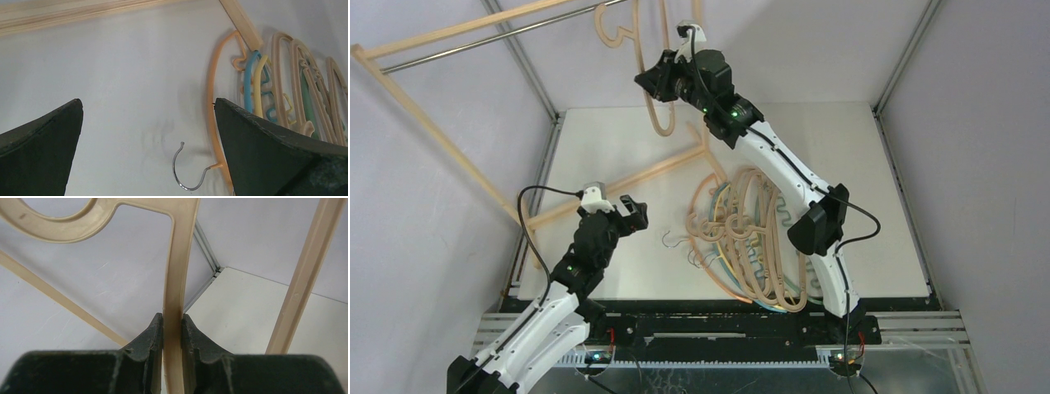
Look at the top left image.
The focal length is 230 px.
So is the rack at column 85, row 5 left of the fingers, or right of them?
Left.
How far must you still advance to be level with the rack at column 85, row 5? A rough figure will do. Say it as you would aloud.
Eighteen centimetres.
